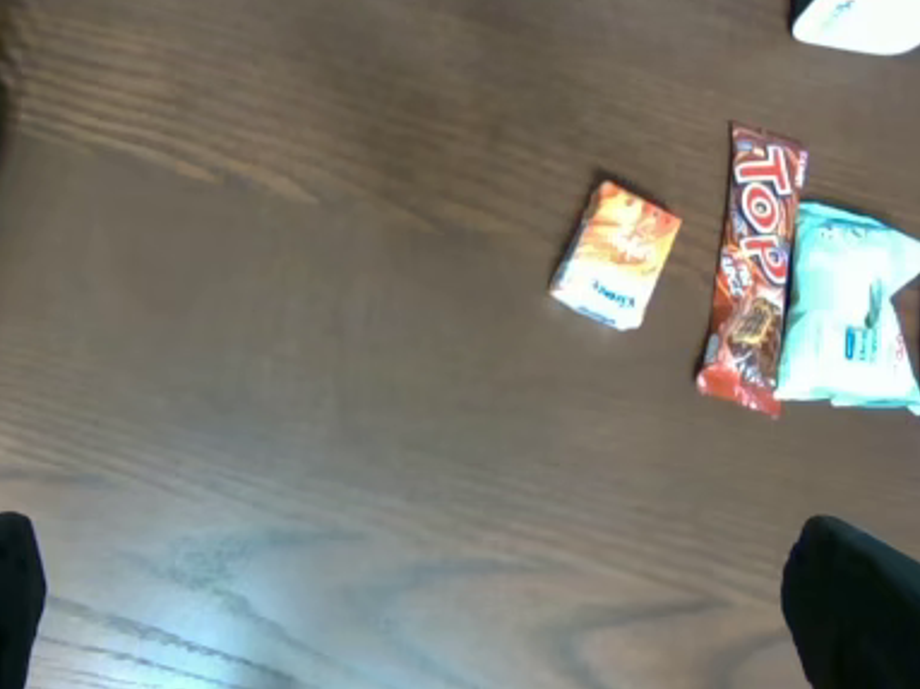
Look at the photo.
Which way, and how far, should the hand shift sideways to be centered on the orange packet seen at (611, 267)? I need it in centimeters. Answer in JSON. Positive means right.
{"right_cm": 11.7}
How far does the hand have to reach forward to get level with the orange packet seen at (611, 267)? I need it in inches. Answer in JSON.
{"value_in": 13.5}
